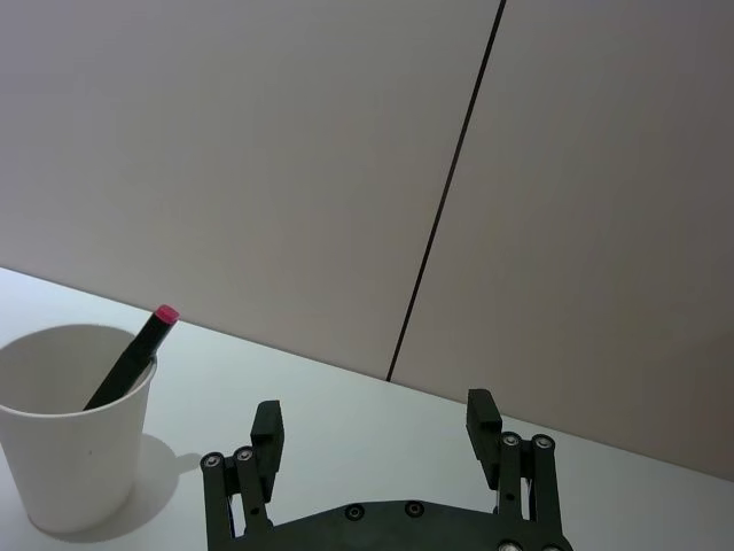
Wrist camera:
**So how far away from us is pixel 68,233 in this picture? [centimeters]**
49.4

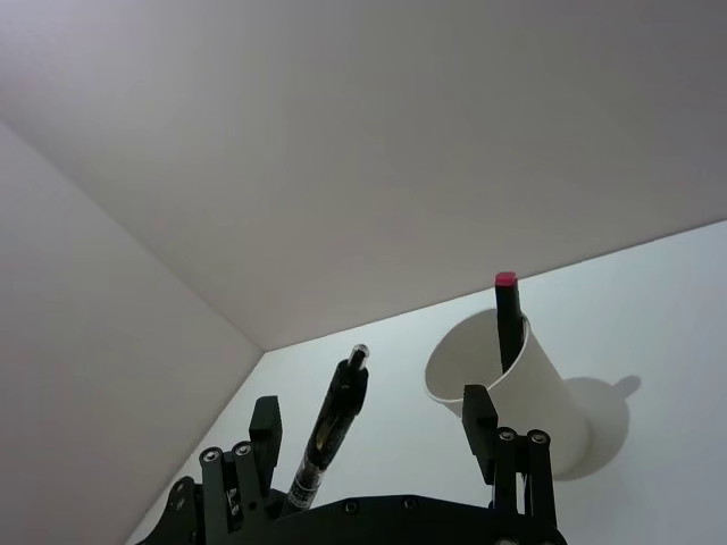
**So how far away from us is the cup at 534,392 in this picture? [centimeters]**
28.8

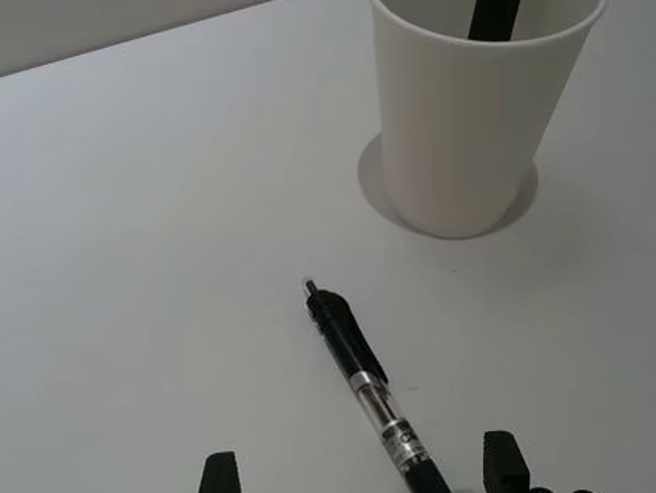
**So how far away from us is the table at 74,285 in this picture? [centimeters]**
27.1

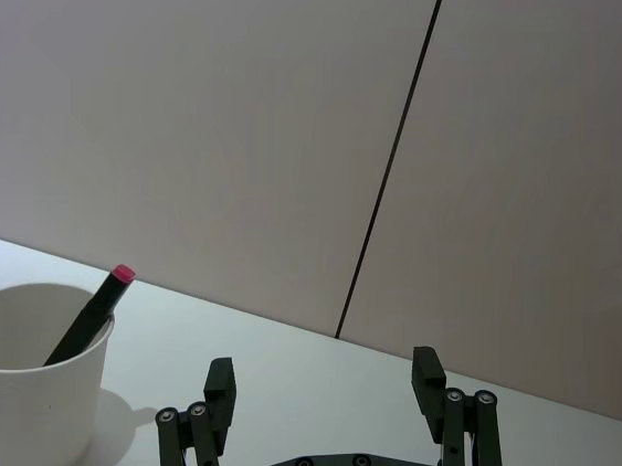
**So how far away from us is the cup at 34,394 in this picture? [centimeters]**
23.6

